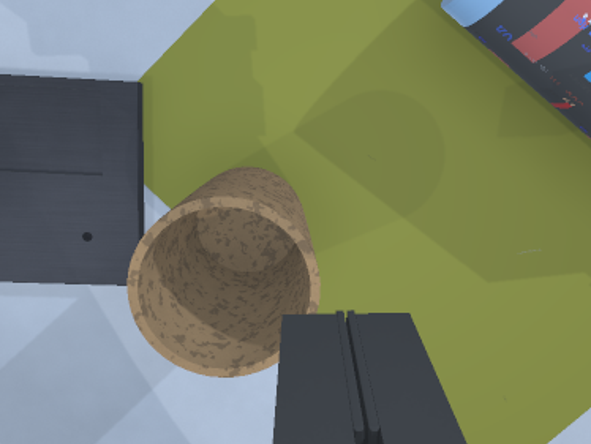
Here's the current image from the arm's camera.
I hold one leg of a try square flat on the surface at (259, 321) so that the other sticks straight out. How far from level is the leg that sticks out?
Around 0°
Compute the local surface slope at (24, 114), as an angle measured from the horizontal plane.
Around 0°
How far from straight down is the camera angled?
Around 15°
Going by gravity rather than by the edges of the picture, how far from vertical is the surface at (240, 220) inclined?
Around 90°
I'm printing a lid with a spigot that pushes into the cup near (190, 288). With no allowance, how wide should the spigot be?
Around 0.062 m
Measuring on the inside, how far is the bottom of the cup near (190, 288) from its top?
Around 0.092 m
